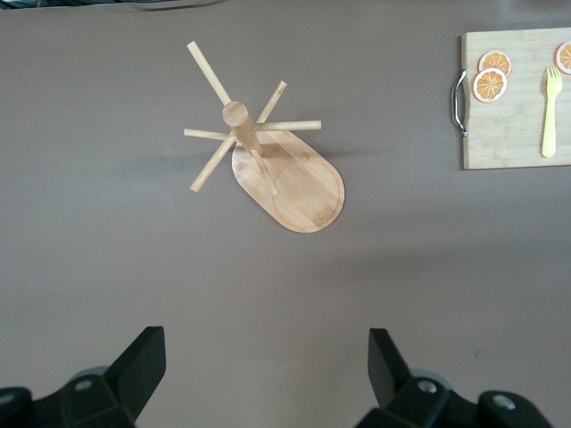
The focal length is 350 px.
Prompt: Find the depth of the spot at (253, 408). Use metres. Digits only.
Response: 0.652

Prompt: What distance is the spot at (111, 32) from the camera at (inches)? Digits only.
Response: 23.5

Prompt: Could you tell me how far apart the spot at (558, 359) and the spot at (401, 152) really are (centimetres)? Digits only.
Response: 50.1

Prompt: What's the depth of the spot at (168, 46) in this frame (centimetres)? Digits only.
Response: 60.2

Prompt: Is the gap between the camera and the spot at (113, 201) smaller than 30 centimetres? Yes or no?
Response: No

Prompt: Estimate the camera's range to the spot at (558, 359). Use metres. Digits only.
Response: 0.659

